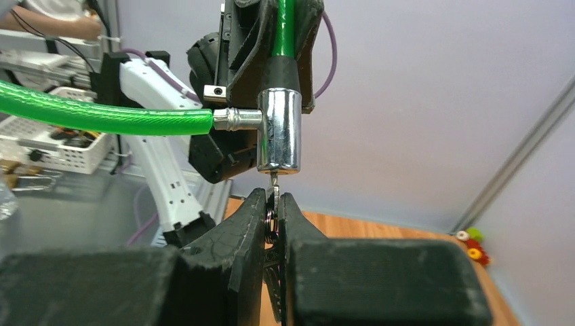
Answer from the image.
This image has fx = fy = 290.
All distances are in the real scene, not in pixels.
| measured distance the spot at (288, 160) to the spot at (388, 130) | 66.2 cm |
| camera range to the spot at (206, 204) | 73.6 cm |
| the spot at (485, 57) depth from viewpoint | 63.2 cm |
| straight-line distance the spot at (281, 75) to the spot at (206, 204) | 64.5 cm |
| range the spot at (485, 57) to the spot at (546, 92) | 18.7 cm |
| camera-to-spot at (288, 160) distance | 13.1 cm |
| the spot at (281, 75) camera distance | 13.9 cm |
